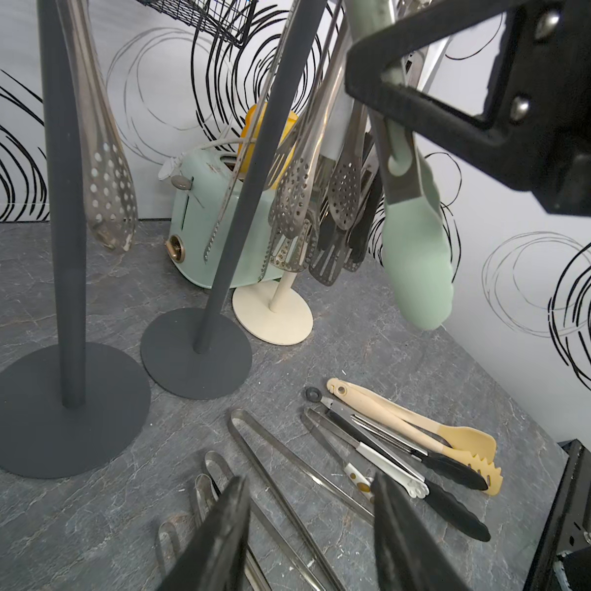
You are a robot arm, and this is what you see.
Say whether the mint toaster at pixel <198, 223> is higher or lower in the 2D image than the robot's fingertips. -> higher
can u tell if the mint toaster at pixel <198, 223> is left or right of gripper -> left
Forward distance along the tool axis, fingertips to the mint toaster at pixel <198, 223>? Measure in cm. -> 37.6
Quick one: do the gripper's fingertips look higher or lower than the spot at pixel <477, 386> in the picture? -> lower
